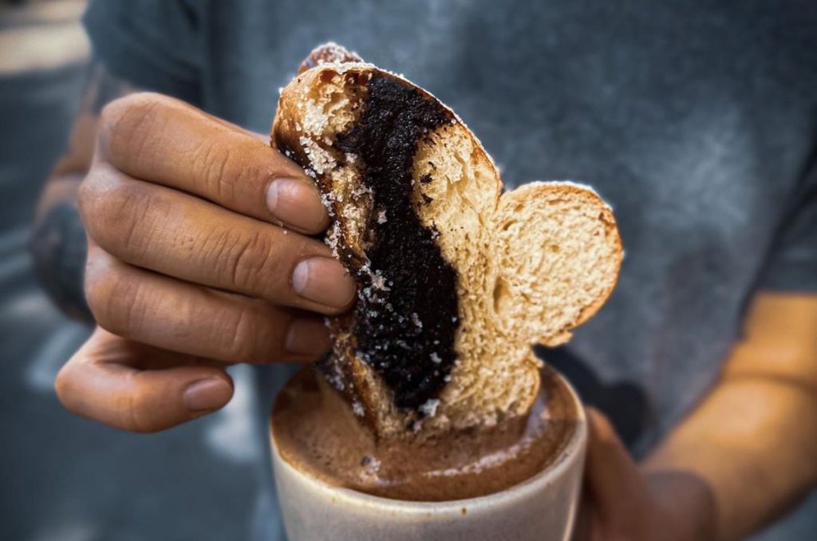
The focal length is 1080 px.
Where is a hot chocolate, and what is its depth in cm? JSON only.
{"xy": [419, 456], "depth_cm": 27.1}
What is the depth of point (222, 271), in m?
0.254
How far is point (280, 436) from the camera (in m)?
0.278
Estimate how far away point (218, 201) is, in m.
0.252
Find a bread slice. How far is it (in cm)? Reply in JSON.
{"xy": [438, 254], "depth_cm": 26.2}
